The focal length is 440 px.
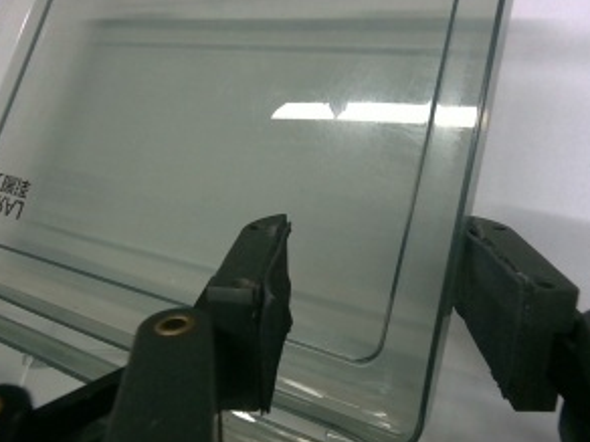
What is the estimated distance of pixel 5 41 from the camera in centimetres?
23.1

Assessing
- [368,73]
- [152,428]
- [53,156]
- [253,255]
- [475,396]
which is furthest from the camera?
[53,156]

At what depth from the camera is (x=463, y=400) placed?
0.11 m

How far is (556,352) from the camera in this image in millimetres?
66

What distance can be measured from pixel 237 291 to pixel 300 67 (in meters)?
0.10

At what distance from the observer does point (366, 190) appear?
0.12 m

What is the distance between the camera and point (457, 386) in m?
0.11

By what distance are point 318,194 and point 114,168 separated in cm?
9.3

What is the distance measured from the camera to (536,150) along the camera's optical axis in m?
0.12

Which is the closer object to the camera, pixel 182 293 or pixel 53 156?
pixel 182 293

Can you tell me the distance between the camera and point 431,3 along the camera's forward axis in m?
0.13

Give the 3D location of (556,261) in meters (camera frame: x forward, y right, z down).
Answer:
(0.110, 0.069, 0.011)

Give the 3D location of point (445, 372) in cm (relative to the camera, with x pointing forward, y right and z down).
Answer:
(11.5, 4.1, 4.1)

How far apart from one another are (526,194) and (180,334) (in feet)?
0.32

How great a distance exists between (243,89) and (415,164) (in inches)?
2.98

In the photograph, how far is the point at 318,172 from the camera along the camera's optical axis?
0.433 ft

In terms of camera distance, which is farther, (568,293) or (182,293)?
(182,293)

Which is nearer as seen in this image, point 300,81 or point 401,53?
point 401,53

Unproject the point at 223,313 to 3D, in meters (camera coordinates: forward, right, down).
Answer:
(0.073, -0.011, 0.015)

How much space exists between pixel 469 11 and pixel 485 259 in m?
0.08

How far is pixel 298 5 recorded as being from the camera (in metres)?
0.16

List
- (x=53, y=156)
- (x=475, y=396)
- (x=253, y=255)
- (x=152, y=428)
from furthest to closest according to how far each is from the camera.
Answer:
(x=53, y=156)
(x=475, y=396)
(x=253, y=255)
(x=152, y=428)

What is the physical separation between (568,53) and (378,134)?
0.197ft
